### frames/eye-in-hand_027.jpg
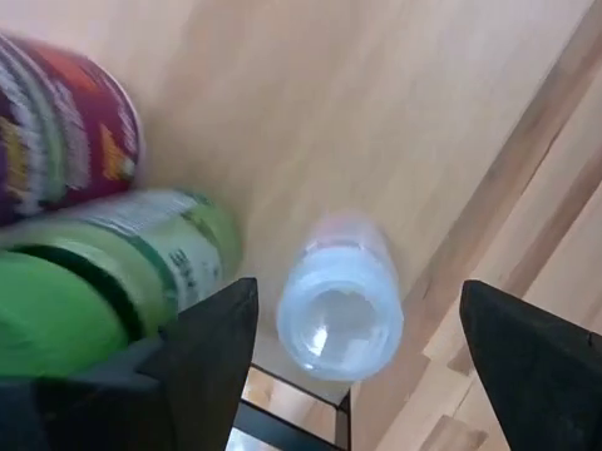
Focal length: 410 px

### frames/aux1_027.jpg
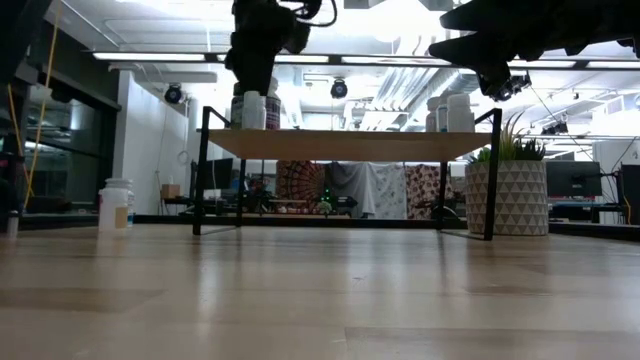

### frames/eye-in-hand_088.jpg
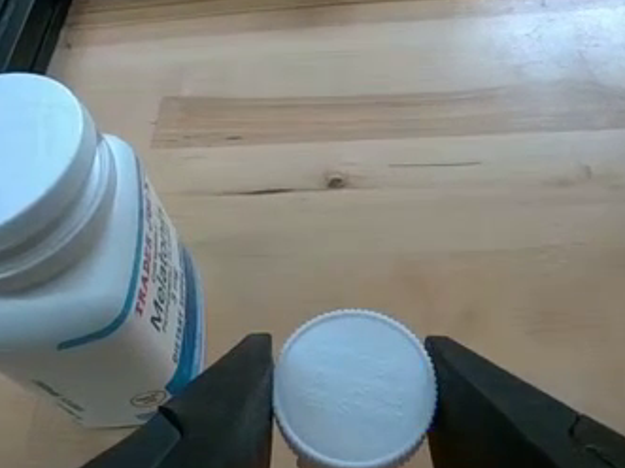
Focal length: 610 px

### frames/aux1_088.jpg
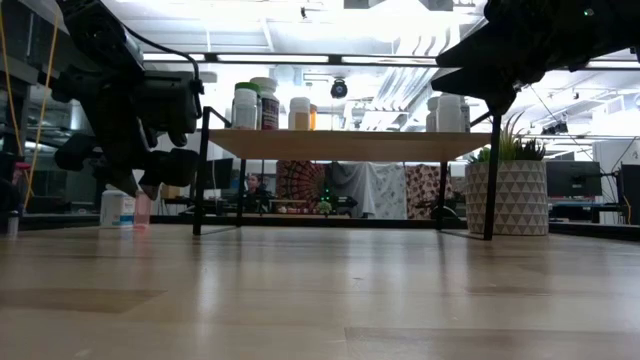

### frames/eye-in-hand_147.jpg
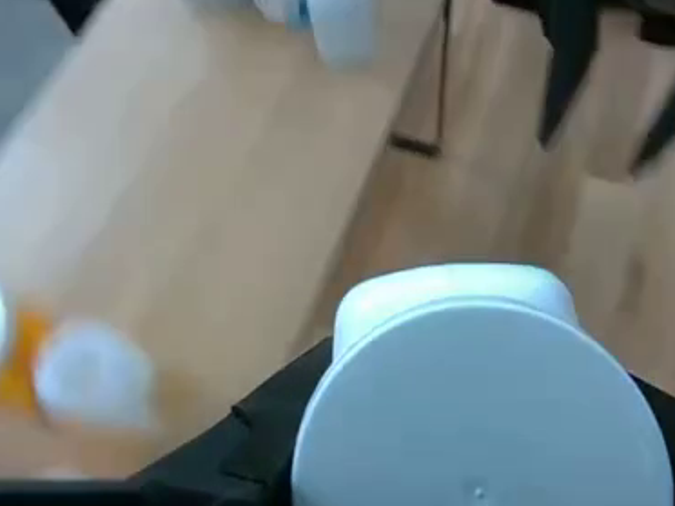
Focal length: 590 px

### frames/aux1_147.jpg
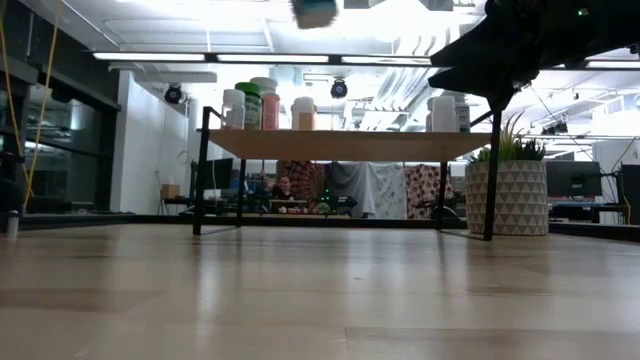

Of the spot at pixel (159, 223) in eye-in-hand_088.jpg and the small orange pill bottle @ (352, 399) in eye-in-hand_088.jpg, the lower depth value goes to the small orange pill bottle @ (352, 399) in eye-in-hand_088.jpg.
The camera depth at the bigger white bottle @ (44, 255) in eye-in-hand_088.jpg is 10 cm.
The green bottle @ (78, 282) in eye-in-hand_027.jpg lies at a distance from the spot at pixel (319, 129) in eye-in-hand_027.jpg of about 11 cm.
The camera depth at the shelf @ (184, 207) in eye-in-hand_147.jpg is 31 cm.
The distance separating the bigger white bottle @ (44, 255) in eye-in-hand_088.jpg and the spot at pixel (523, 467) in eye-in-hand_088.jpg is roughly 8 cm.
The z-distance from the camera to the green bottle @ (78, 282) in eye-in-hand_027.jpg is 8 cm.
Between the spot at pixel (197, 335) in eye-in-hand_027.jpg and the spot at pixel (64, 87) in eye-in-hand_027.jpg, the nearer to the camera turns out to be the spot at pixel (197, 335) in eye-in-hand_027.jpg.
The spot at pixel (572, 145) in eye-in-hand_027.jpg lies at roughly 29 cm from the camera.
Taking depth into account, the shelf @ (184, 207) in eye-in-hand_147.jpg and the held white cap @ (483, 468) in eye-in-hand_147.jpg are 27 cm apart.
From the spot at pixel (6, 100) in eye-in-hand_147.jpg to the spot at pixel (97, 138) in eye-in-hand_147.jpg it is 144 cm.
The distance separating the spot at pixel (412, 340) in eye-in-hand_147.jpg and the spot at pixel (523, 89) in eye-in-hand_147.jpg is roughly 47 cm.
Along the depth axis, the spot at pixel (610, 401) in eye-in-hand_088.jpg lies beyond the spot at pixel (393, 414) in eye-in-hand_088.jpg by 6 cm.
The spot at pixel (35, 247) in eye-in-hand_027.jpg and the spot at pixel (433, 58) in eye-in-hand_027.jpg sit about 15 cm from each other.
